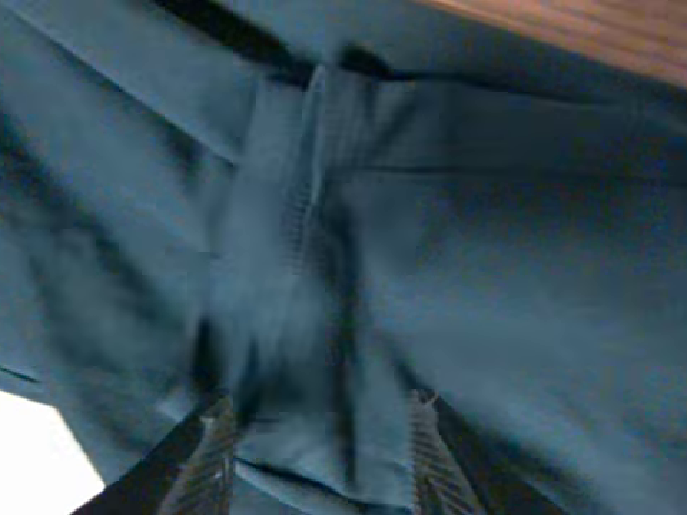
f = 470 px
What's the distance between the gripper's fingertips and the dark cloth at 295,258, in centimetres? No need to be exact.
7
